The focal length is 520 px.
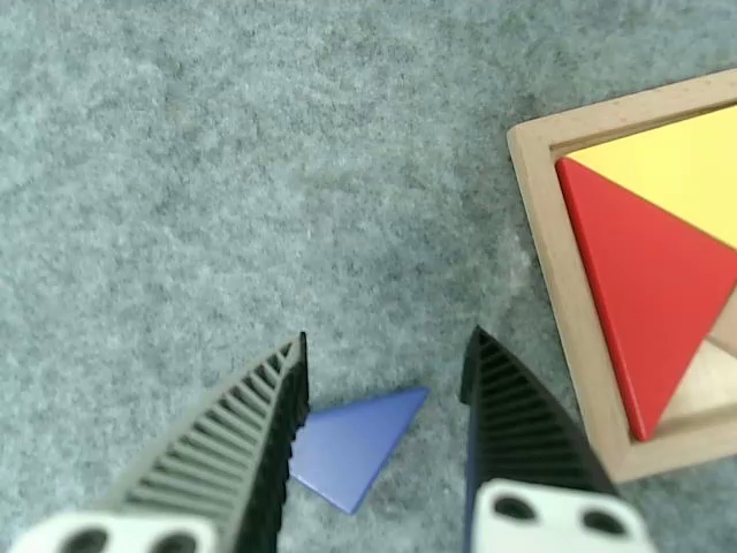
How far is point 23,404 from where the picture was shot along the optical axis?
18.6 centimetres

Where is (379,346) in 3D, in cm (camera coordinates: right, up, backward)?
(0.4, -2.4, -18.3)

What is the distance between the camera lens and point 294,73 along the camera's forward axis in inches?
7.43

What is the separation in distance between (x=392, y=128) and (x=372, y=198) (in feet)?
0.086

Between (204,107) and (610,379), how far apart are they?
17.0cm

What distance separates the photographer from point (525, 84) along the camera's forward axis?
18.6 centimetres

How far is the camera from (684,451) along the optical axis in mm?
173

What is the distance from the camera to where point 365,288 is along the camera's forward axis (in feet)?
0.603

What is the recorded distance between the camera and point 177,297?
186mm

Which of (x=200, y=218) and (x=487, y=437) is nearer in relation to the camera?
(x=487, y=437)

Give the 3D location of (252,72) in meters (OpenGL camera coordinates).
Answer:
(-0.042, 0.074, -0.189)

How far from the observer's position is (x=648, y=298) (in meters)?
0.172

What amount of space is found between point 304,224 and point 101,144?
79 millimetres

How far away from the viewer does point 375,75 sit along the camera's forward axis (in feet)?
0.616

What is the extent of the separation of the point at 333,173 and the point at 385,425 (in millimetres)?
89

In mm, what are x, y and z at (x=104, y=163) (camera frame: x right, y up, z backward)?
(-95, 41, -189)

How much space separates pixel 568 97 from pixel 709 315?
88 millimetres

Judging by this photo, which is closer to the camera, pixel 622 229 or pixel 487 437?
pixel 487 437

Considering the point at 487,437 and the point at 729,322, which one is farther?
the point at 729,322

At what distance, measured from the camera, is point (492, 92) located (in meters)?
0.186

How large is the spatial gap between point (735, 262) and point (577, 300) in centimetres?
5.3
